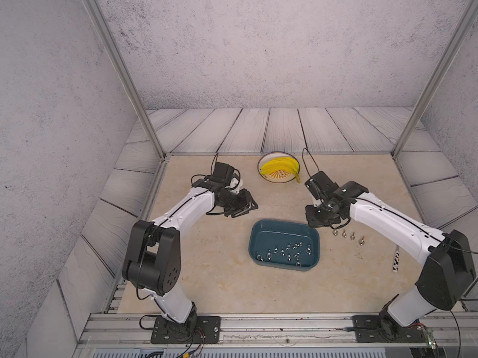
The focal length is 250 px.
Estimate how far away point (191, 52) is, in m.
0.905
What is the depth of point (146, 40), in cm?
86.9
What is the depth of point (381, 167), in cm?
118.6
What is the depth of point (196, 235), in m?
0.967
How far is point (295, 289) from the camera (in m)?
0.829
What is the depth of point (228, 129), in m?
1.168
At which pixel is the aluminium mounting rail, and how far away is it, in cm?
(443, 331), 75.3 cm
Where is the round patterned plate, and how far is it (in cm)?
(276, 177), 113.4 cm
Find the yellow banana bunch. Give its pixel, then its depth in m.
(289, 164), 1.118 m
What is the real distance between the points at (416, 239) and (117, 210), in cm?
94.6
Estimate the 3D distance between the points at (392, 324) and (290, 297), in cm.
30.1
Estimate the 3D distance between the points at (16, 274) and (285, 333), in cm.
69.0
